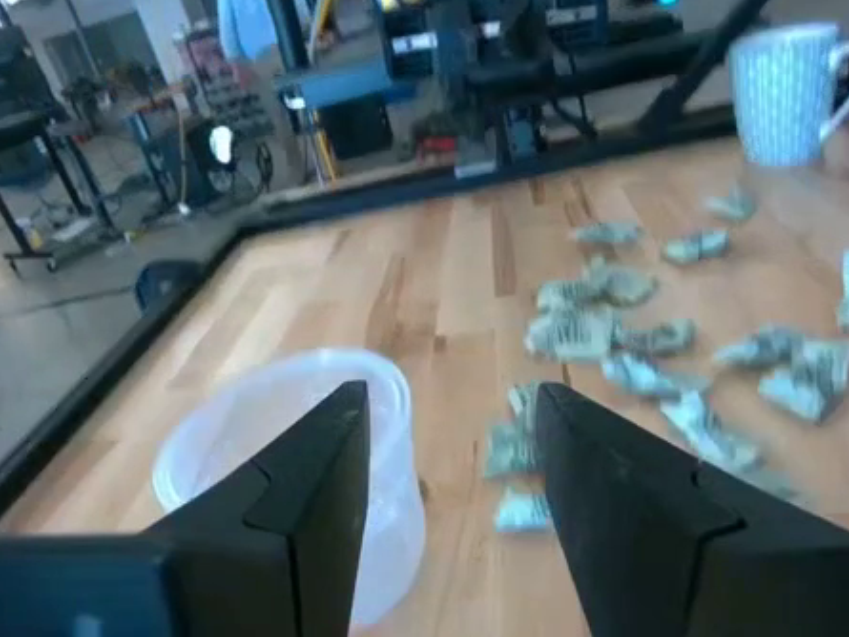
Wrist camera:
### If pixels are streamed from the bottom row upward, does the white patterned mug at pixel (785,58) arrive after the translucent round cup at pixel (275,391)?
yes

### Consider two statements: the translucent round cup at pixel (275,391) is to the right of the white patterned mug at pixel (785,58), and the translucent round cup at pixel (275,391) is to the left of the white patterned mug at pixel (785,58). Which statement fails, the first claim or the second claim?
the first claim

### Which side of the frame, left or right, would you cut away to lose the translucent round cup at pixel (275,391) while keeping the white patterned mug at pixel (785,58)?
left

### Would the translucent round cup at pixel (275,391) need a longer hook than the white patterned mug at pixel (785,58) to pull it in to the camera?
no

